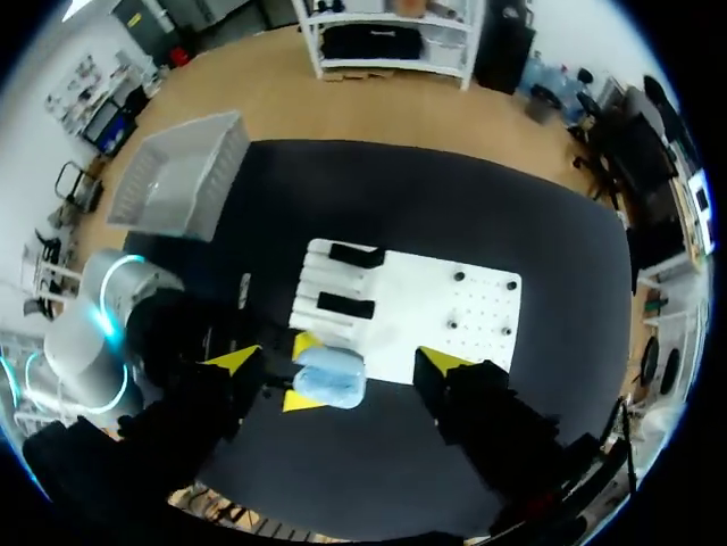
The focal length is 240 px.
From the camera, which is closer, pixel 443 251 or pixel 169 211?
pixel 443 251

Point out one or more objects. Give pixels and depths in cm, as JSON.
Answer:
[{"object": "board", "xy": [477, 298], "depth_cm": 27.3}, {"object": "case", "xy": [332, 377], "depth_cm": 15.2}]

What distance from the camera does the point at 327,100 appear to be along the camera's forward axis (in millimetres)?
1388

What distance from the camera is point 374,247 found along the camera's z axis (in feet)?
1.012

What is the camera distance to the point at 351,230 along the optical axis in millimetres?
322

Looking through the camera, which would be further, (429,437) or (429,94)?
(429,94)

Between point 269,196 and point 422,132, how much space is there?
122.8cm

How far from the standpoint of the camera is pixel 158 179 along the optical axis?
42.3 centimetres

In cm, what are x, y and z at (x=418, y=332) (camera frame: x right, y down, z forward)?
(8.4, 8.1, 27.3)

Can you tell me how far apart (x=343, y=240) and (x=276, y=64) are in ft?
7.989

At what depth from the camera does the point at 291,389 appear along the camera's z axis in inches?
6.63

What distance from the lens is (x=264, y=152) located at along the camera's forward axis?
0.383m

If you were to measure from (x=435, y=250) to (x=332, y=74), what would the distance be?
1.867 m

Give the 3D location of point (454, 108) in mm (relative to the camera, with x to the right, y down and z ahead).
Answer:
(711, -1047, 1239)

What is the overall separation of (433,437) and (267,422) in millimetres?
226

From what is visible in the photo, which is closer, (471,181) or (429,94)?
(471,181)

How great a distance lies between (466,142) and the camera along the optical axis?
45.81 inches

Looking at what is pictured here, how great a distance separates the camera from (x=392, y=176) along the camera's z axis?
335mm
